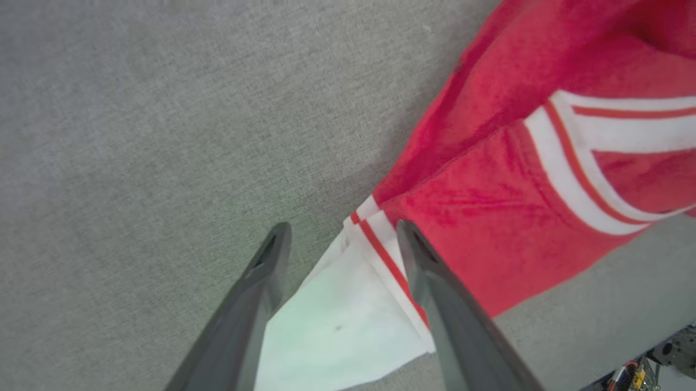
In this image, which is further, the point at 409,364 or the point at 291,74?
the point at 409,364

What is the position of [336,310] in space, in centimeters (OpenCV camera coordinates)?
(-0.6, 6.0, 13.0)

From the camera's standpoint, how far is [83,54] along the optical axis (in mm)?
127

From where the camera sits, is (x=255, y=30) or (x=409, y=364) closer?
(x=255, y=30)

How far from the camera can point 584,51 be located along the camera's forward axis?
0.12m

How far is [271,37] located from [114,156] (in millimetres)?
98

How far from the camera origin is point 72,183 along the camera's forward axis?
0.425 ft

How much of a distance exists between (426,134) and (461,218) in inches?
1.65

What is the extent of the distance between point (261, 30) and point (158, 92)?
0.06m

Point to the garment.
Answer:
(489, 217)

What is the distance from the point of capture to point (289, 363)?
135mm

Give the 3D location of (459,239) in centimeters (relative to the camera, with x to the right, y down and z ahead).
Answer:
(5.1, 2.4, 12.2)

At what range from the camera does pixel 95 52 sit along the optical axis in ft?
0.42

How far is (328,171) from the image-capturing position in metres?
0.14

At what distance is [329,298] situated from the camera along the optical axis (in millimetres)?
130

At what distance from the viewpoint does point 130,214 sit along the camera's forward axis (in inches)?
5.16

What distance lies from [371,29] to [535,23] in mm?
73

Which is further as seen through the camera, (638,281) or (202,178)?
(638,281)
